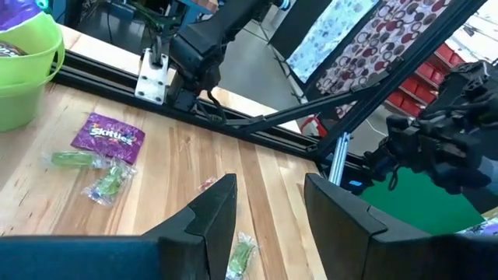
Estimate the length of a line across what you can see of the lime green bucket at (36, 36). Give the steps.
Physical size: about 12.5 cm
Edge pixels: (32, 18), (32, 118)
Apparent size = 118 - 18 = 100 px
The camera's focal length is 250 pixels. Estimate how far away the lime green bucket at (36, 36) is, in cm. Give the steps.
Distance from the camera = focal length * physical size / apparent size = 250 * 12.5 / 100 = 31.2 cm
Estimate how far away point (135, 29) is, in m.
2.345
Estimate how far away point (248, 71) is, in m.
3.317
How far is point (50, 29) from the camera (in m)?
0.313
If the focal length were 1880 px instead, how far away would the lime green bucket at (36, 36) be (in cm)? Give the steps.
Distance from the camera = focal length * physical size / apparent size = 1880 * 12.5 / 100 = 235.0 cm
